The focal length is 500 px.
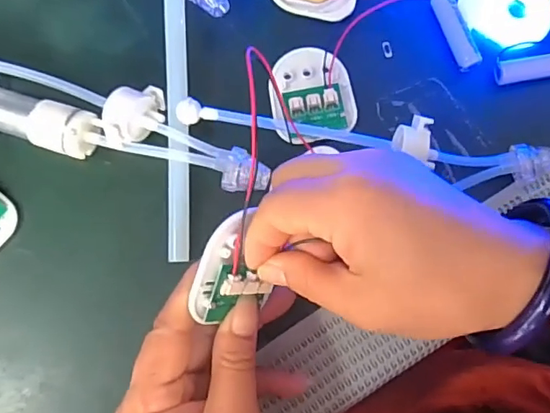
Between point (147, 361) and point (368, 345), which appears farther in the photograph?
point (368, 345)

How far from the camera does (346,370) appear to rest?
0.281 metres

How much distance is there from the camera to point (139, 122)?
29.4 cm

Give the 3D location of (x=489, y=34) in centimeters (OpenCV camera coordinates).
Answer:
(13.5, -10.8, 30.3)

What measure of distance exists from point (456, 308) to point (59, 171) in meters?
0.241

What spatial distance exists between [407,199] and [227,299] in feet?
0.345

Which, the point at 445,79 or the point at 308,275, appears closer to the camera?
the point at 308,275

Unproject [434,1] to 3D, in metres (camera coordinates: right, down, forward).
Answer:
(0.099, -0.128, 0.303)

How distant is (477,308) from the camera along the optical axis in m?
0.182

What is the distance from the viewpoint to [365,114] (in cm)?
30.4

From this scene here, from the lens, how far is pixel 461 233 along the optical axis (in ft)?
0.584

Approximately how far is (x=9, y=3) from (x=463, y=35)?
0.287m

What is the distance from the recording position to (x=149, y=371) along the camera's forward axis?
223 mm

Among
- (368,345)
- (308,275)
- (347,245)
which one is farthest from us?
(368,345)

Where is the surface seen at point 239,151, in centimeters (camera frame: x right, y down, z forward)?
(-1.8, -3.1, 28.3)

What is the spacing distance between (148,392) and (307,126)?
6.46 inches

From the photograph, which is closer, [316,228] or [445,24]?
[316,228]

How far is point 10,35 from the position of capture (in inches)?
13.35

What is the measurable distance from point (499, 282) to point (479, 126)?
0.484 feet

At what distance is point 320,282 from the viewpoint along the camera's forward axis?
0.215 metres

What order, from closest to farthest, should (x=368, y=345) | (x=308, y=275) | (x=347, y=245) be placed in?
(x=347, y=245) < (x=308, y=275) < (x=368, y=345)

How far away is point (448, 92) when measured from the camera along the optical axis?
30.2cm

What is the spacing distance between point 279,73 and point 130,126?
0.092 m
